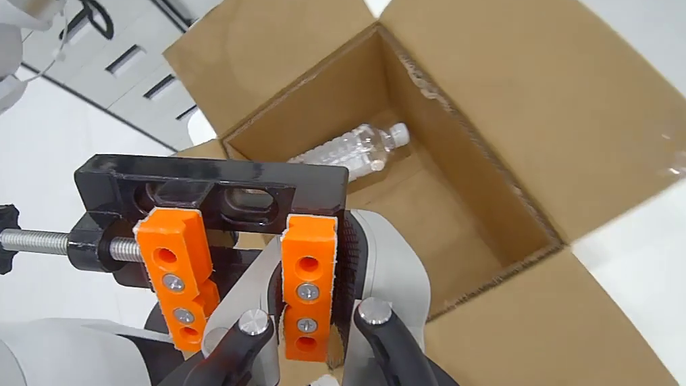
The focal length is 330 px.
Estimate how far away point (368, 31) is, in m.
0.372
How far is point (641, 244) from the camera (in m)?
0.360
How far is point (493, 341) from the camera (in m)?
0.257
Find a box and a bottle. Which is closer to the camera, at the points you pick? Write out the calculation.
Box: at (527, 64), depth ≈ 26.8 cm
Bottle: at (352, 150), depth ≈ 45.8 cm
Depths: 26.8 < 45.8
Closer: box
